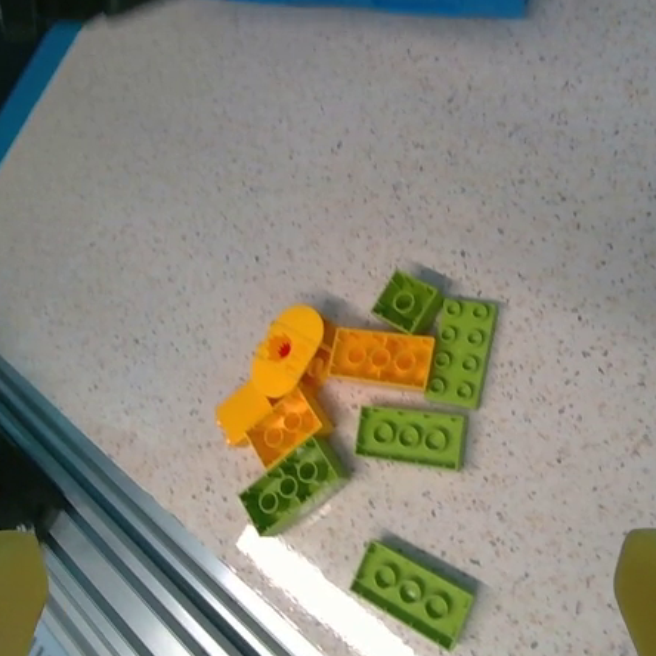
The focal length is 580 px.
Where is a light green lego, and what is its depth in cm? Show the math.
Position in the image: (467, 322)
Opposite edges: (452, 403), (471, 300)
Apparent size = √((471 − 452)² + (403 − 300)²) = 105 px
Actual size ≈ 6.4 cm
Depth = focal length × actual size / apparent size = 580 × 6.4 / 105 = 35.4 cm
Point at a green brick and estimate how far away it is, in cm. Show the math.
Position in the image: (392, 581)
Opposite edges: (361, 564), (463, 624)
Apparent size = √((463 − 361)² + (624 − 564)²) = 118 px
Actual size ≈ 6.3 cm
Depth = focal length × actual size / apparent size = 580 × 6.3 / 118 = 31.0 cm
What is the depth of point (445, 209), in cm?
38.3
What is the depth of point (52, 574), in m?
0.444
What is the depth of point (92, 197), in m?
0.545
